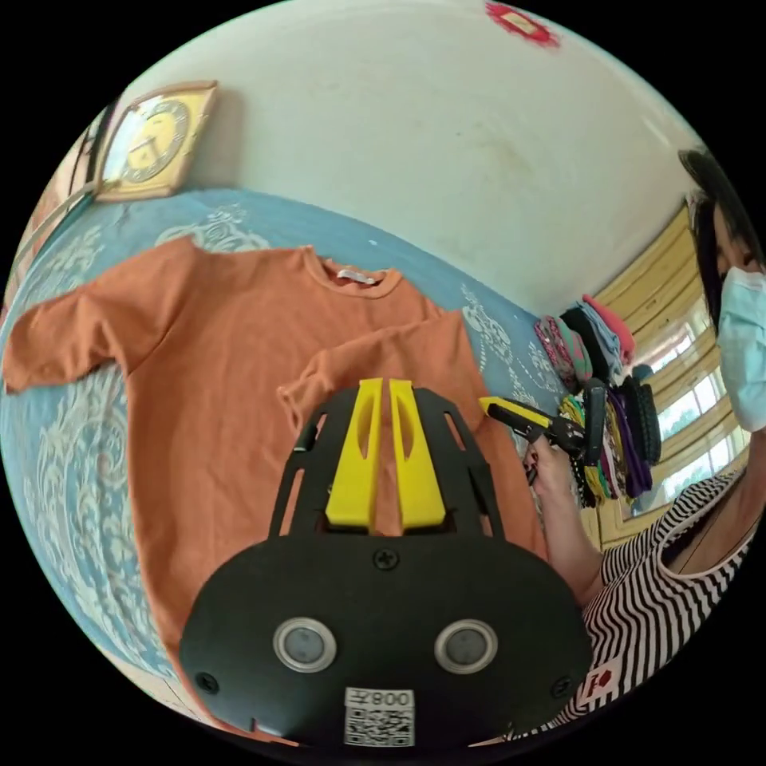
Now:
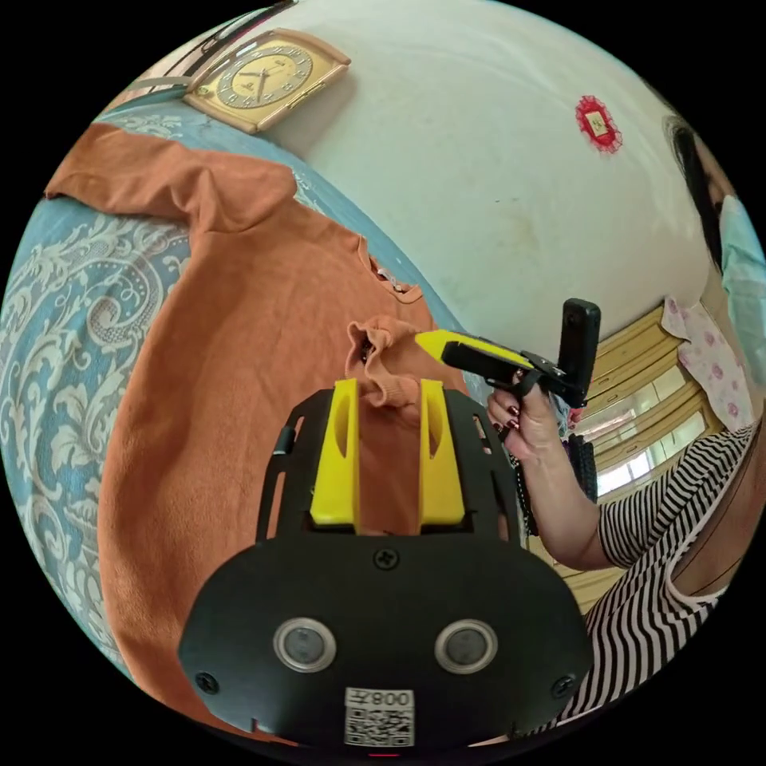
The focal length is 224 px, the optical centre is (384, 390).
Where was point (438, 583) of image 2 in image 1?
on the gripper
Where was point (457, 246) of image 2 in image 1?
[437, 200]
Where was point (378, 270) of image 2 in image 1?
[338, 274]
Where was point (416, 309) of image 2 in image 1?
[398, 296]
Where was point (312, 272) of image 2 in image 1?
[247, 329]
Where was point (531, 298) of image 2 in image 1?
[545, 227]
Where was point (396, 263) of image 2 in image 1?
[371, 247]
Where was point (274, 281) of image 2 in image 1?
[208, 367]
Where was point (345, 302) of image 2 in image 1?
[290, 342]
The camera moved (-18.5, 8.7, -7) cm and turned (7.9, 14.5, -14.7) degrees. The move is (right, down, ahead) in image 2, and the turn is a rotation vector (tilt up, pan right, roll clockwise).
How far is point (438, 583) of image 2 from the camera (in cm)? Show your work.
Same point in image 1: it moves with the camera, so can't triangulate
Depth ≈ 4.2 cm
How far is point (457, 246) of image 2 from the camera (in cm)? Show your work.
Same point in image 1: (437, 200)
Lens distortion: too large to triangulate
Depth ≈ 111.5 cm
